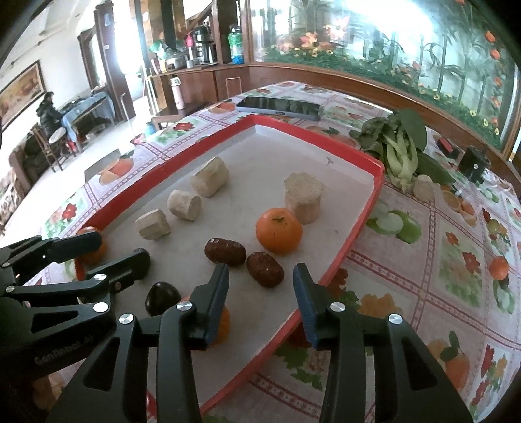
the small dark brown fruit located at x=264, y=269 width estimate ... 2 cm.
straight-line distance the tray located at x=259, y=149 to the small dark brown fruit located at x=264, y=269 ... 18 cm.
depth of the tray ... 26 cm.
the small dark brown fruit located at x=264, y=269 depth from viewpoint ... 14 cm.
